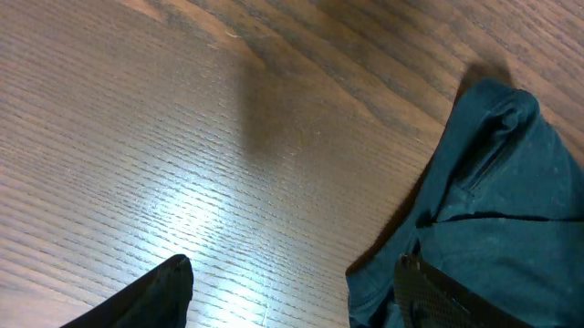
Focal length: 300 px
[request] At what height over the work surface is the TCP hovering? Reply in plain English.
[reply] The drop is 0.093 meters.
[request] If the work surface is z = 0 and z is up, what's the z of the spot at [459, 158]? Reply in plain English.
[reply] It's 0.000 meters up.
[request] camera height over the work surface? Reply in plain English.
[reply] The camera is at 0.180 meters.
